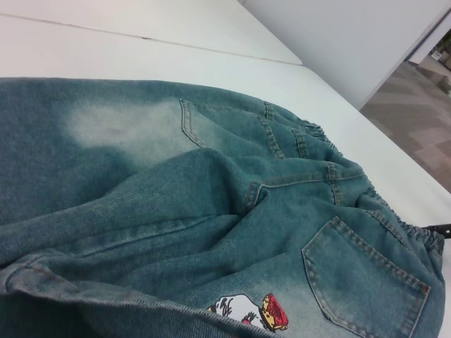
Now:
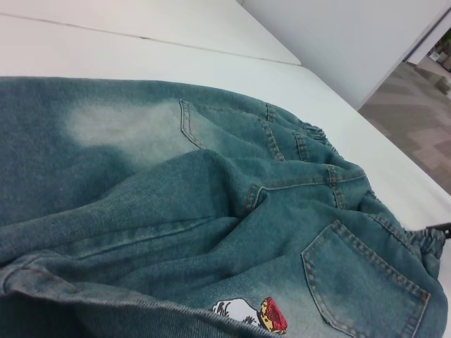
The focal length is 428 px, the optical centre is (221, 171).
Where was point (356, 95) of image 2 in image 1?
[357, 95]
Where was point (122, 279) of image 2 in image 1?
[125, 277]
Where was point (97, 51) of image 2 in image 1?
[97, 51]
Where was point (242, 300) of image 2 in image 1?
[244, 296]
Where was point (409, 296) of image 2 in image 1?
[409, 290]
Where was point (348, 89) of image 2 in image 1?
[347, 87]
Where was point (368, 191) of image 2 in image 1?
[368, 188]
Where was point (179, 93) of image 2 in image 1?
[179, 92]
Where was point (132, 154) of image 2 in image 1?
[134, 154]
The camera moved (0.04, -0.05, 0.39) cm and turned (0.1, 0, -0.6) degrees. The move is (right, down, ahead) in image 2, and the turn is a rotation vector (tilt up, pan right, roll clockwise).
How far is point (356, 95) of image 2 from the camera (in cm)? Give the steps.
Match in image 1: (357, 95)
Lens distortion: small
Corrected for the turn = (357, 95) rotated by (-0.1, 0, 0.6) degrees = (358, 97)
Shift in x = 358 − 356 = 2 px, too small to triangulate
Estimated depth ≈ 92.2 cm
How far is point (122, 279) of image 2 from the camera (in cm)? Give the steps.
Match in image 1: (125, 277)
Lens distortion: small
Corrected for the turn = (125, 277) rotated by (-0.1, 0, 0.6) degrees = (124, 277)
Shift in x = 124 − 122 = 2 px, too small to triangulate
Estimated depth ≈ 24.8 cm
